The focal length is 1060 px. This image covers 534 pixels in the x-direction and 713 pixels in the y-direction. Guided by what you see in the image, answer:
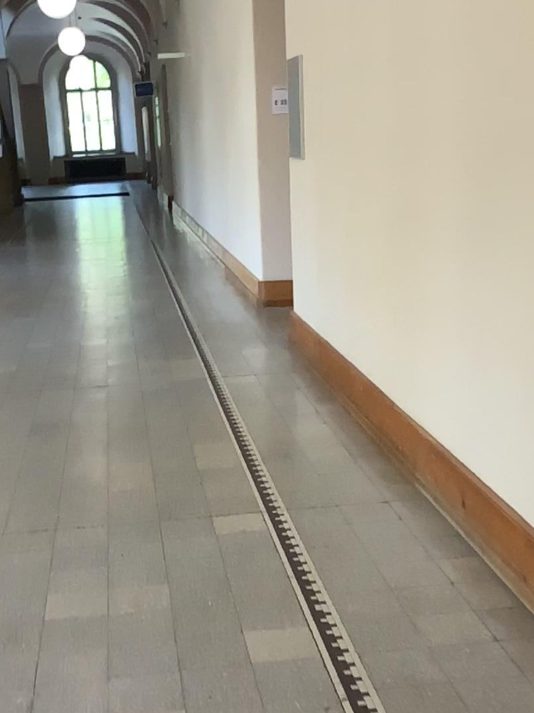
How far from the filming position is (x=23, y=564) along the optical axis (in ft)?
11.8

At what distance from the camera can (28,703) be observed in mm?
2677

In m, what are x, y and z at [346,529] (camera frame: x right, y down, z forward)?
(0.29, 0.63, 3.85)

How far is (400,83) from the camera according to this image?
4.41 meters

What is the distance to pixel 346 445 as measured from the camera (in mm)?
4867

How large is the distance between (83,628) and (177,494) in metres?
1.19

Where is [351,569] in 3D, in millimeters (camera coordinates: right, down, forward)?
(282, 711, 3514)

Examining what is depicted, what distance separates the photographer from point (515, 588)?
3267 mm

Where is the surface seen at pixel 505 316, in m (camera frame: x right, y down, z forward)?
(0.75, -0.12, 3.40)

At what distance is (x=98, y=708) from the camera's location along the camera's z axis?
265cm

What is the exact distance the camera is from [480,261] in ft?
11.8

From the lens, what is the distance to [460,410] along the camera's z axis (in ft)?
12.9

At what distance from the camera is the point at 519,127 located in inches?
126
